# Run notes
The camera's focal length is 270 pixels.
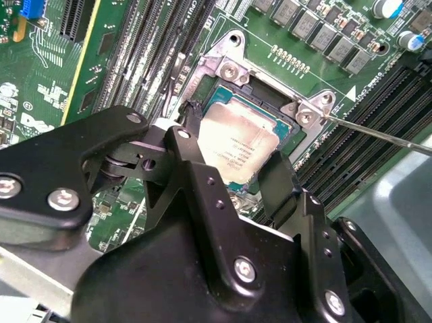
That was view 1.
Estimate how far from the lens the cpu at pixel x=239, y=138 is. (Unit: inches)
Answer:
~5.8 inches
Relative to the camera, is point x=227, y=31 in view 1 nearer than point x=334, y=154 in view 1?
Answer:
yes
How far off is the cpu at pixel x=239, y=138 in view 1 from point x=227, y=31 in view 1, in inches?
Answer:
~2.1 inches
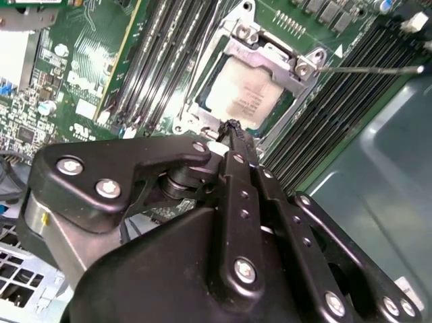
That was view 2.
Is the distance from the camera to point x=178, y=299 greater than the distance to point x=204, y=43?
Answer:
no
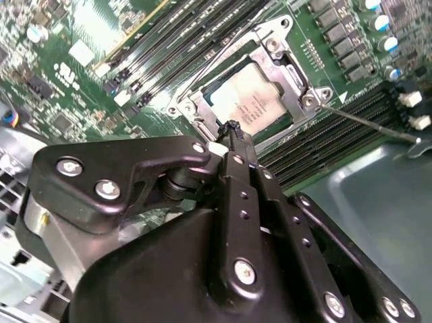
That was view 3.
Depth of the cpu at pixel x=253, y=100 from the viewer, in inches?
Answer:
~7.3 inches
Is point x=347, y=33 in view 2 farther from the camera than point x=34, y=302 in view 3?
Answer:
no
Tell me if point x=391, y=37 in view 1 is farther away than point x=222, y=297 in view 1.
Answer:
yes
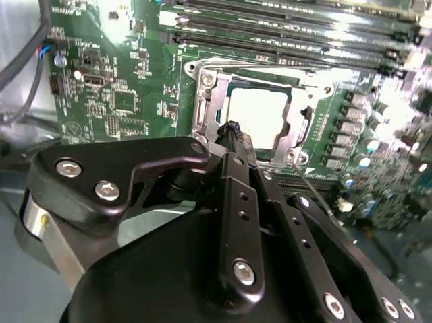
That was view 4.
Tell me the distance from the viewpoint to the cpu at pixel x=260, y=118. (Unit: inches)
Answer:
~7.4 inches
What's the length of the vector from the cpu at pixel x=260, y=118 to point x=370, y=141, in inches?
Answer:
~3.4 inches
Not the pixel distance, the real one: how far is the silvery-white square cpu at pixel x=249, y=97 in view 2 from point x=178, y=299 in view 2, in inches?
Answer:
~5.9 inches
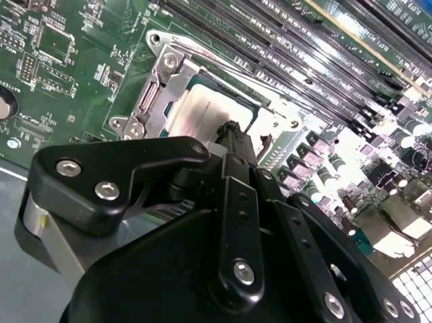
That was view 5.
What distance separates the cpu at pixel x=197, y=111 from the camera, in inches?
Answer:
~6.1 inches
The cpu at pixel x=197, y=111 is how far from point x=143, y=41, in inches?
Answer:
~1.9 inches
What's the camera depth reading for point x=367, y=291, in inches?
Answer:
~3.3 inches
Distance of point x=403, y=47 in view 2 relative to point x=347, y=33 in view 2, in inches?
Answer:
~1.5 inches
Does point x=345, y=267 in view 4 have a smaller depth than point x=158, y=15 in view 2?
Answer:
yes
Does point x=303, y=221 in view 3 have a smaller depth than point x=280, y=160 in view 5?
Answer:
yes
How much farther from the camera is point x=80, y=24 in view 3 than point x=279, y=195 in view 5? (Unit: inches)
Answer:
2.1 inches
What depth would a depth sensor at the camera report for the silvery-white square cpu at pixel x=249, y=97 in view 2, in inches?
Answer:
~7.2 inches
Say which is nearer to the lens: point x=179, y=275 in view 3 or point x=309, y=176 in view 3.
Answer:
point x=179, y=275 in view 3
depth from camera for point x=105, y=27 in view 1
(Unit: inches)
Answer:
~4.2 inches
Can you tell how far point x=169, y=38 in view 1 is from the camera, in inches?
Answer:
~5.0 inches
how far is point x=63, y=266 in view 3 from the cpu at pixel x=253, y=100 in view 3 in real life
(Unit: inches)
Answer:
~5.9 inches
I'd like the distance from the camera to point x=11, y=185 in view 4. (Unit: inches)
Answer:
~9.1 inches
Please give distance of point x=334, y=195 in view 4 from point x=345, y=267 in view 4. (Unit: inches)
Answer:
~5.3 inches
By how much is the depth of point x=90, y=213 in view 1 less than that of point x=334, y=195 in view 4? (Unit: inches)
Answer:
6.2 inches
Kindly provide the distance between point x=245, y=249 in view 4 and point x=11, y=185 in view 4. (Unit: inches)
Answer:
~9.7 inches
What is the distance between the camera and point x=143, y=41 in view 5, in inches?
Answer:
~5.6 inches
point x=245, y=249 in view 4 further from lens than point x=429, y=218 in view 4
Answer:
no
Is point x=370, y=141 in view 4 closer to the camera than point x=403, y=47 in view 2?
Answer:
no
